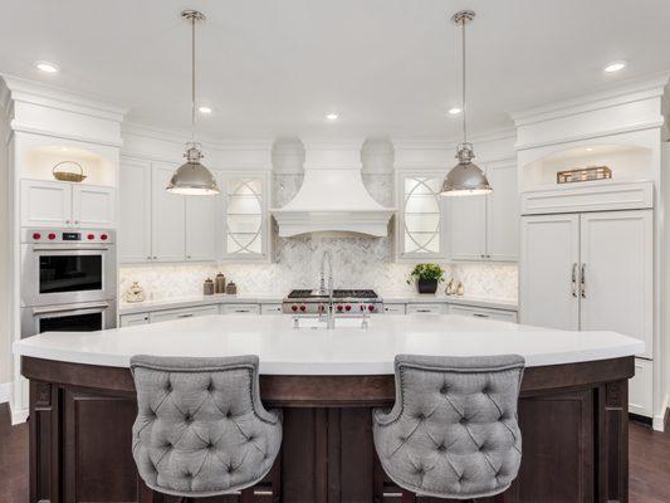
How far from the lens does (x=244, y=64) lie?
3.04 m

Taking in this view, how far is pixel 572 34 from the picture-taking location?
8.64 feet

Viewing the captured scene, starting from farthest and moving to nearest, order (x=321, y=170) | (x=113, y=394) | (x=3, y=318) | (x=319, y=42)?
(x=321, y=170)
(x=3, y=318)
(x=319, y=42)
(x=113, y=394)

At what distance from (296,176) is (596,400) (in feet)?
13.1

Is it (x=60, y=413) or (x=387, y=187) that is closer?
(x=60, y=413)

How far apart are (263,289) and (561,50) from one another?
399cm

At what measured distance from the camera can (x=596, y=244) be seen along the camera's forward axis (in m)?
3.53

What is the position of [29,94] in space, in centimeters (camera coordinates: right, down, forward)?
(-258, -132, 330)

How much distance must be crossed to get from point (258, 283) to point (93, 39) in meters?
3.25

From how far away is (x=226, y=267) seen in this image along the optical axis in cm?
530

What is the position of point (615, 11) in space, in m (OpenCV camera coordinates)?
(1.66, -1.42, 2.39)

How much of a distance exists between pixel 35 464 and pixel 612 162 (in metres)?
5.07

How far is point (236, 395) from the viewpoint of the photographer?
1489mm

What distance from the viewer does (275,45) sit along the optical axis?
276cm

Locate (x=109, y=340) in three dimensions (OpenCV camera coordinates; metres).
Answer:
(-1.20, 0.47, 2.10)

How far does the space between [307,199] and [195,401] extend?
3473 millimetres

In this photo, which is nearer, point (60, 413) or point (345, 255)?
point (60, 413)

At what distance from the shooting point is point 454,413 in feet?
4.80

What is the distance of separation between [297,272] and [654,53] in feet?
13.2

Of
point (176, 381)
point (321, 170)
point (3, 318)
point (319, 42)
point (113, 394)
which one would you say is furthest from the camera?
point (321, 170)

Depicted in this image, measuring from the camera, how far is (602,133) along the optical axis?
3543mm

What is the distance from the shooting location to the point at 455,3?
231cm

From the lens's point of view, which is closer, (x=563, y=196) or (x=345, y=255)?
(x=563, y=196)
